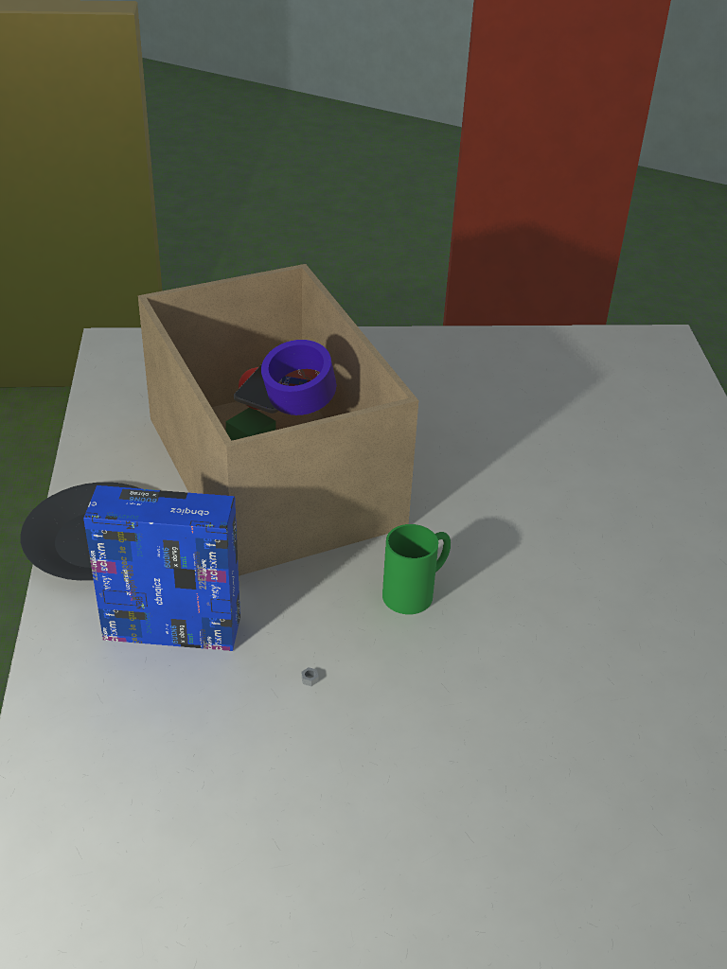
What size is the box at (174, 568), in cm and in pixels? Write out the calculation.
Actual size: about 17.2 cm
Opposite edges: (91, 562), (237, 573)
Apparent size = sqrt((237 - 91)^2 + (573 - 562)^2) = 146 px
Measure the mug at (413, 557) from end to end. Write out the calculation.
Actual size: about 11.7 cm
Opposite edges: (398, 612), (423, 526)
Apparent size = sqrt((423 - 398)^2 + (612 - 526)^2) = 90 px
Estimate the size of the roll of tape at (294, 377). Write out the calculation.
Actual size: about 9.3 cm
Opposite edges: (265, 385), (332, 369)
Apparent size = sqrt((332 - 265)^2 + (385 - 369)^2) = 69 px
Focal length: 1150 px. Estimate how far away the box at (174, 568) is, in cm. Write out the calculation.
Distance = focal length * actual size / apparent size = 1150 * 17.2 / 146 = 135.5 cm
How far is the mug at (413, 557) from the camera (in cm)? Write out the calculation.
Distance = focal length * actual size / apparent size = 1150 * 11.7 / 90 = 149.5 cm
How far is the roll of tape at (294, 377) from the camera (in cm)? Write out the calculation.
Distance = focal length * actual size / apparent size = 1150 * 9.3 / 69 = 155.0 cm
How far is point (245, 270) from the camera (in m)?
3.964
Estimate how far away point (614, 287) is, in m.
3.968
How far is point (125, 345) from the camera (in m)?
1.944
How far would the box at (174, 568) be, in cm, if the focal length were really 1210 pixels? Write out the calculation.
Distance = focal length * actual size / apparent size = 1210 * 17.2 / 146 = 142.5 cm
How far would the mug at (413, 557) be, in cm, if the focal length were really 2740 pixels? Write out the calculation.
Distance = focal length * actual size / apparent size = 2740 * 11.7 / 90 = 356.2 cm
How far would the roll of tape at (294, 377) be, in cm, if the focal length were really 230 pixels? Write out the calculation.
Distance = focal length * actual size / apparent size = 230 * 9.3 / 69 = 31.0 cm
